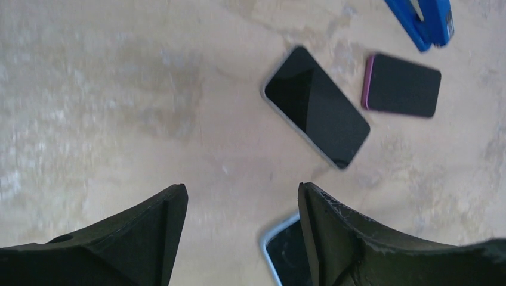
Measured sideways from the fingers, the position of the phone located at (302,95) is 2.2 inches to the right.
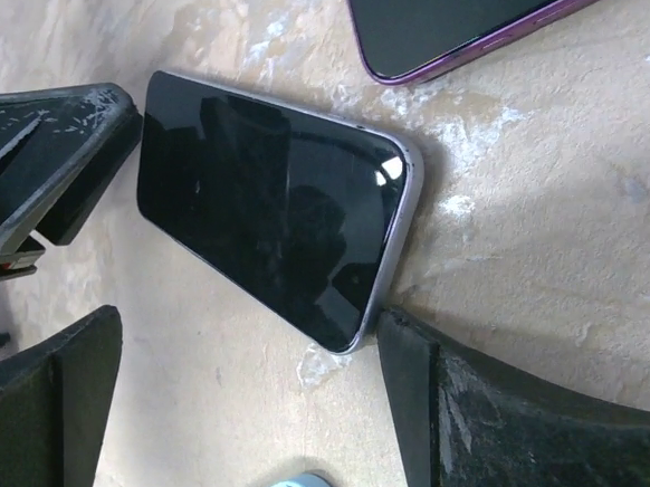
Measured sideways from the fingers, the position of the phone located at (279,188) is 0.4 inches to the right.
